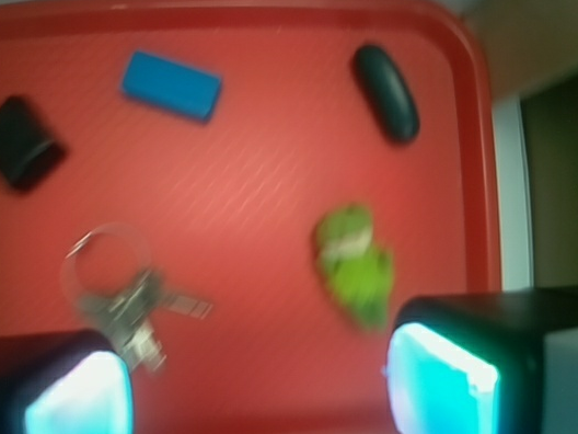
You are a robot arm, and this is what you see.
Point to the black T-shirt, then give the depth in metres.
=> not in this picture
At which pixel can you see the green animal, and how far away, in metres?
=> (x=353, y=263), 0.21 metres
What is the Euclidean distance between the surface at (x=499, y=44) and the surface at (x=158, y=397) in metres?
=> approx. 0.32 metres
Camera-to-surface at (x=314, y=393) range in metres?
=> approx. 0.23 metres
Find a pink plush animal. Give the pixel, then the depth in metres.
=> not in view
